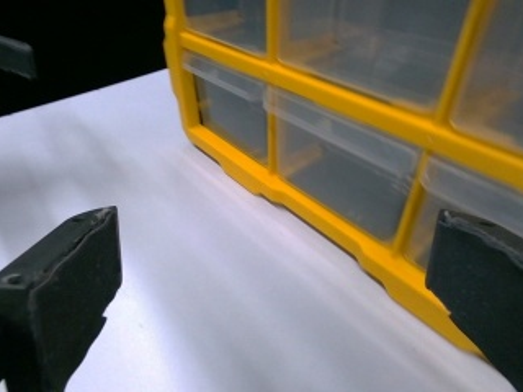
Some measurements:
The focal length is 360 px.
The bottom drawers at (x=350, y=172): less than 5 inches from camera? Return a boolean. False
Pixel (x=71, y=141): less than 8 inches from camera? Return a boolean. False
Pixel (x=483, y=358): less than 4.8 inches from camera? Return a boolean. False
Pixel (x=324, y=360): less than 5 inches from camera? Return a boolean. False
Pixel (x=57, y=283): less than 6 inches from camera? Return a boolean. True
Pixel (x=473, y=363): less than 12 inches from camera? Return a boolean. True
